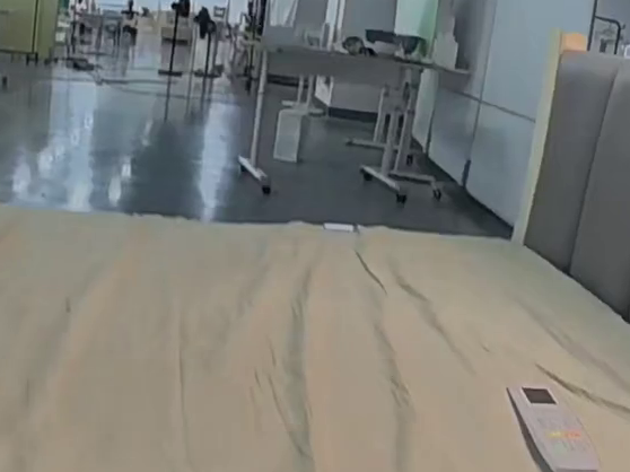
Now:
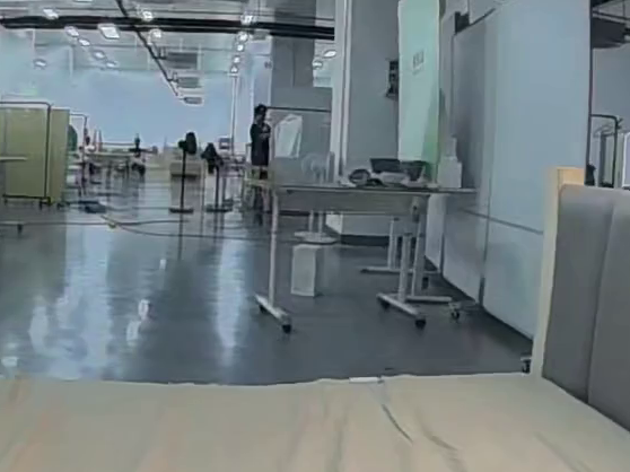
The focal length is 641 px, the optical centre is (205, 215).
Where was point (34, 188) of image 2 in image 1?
[22, 42]
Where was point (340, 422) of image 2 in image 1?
[310, 263]
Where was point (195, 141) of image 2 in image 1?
[189, 4]
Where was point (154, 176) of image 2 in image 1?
[145, 38]
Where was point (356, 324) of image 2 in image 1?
[336, 191]
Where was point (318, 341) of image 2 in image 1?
[297, 203]
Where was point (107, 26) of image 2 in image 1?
out of view
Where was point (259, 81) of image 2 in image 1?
out of view
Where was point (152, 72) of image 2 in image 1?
out of view
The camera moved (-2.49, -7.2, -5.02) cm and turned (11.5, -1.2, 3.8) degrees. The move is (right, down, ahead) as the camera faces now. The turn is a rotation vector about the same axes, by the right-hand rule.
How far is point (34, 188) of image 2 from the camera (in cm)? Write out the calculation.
Match in image 1: (22, 42)
Lens distortion: too large to triangulate
Depth ≈ 682.5 cm
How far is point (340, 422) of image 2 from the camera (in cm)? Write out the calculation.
Match in image 1: (310, 263)
Lens distortion: too large to triangulate
Depth ≈ 89.4 cm
